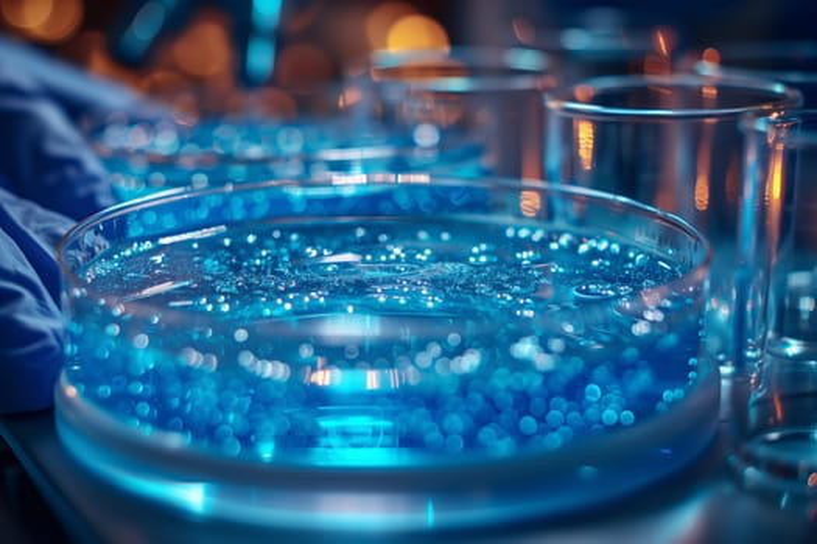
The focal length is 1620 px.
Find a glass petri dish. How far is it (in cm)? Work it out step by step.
Pixel: (383, 352)
Opposite edges: (70, 352), (696, 352)
Apparent size = 696 - 70 = 626 px
Real size: about 9.2 cm
Depth = focal length * real size / apparent size = 1620 * 9.2 / 626 = 23.8 cm
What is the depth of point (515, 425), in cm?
23.3
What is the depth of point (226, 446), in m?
0.232
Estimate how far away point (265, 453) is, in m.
0.231
